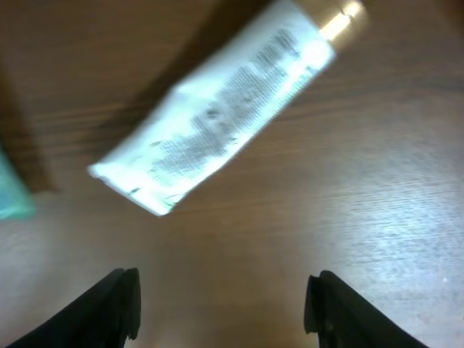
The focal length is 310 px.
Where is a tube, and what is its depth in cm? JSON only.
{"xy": [217, 107], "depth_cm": 21.5}
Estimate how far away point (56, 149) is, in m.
0.271
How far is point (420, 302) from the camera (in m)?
0.303
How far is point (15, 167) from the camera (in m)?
0.280
